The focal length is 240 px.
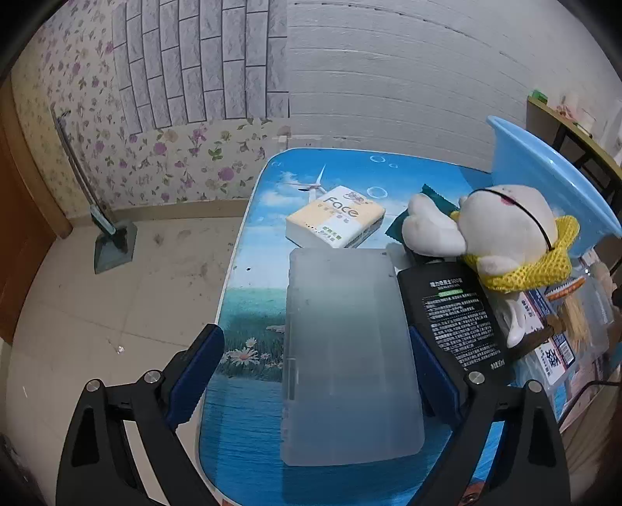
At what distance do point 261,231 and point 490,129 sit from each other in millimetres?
954

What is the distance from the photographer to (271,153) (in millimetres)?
787

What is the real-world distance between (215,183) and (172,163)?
208 mm

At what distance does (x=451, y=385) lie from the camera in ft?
0.21

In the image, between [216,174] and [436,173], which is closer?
[436,173]

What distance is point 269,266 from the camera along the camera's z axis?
16.5cm

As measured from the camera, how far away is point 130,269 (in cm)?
83.3

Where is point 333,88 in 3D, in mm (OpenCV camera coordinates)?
(66, -525, 593)

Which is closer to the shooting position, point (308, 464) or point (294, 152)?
point (308, 464)

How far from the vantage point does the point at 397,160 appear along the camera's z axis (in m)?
0.28

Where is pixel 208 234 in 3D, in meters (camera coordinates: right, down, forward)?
(-0.444, -0.112, 0.958)

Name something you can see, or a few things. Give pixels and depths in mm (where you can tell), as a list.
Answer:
- frosted plastic box (346, 354): 95 mm
- dark green packet (438, 200)
- black bottle (455, 315): 112 mm
- tissue pack (336, 216): 164 mm
- yellow scarf (532, 275)

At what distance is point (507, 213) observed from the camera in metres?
0.10

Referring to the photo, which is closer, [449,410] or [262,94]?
[449,410]

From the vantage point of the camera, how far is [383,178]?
0.803ft

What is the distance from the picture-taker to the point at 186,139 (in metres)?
0.72

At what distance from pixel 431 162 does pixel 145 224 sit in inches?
49.19

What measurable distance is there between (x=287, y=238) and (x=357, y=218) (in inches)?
2.20
